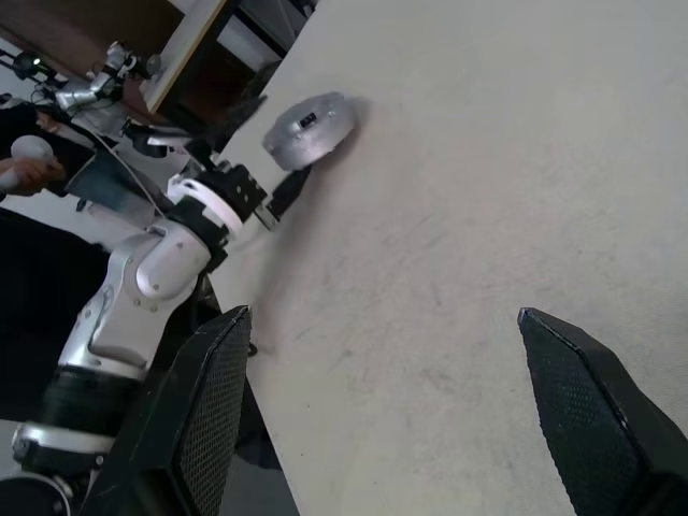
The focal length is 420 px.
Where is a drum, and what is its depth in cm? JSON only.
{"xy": [310, 128], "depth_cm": 39.0}
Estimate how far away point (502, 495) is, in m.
0.178
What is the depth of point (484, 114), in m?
0.297
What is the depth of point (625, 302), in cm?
17.7
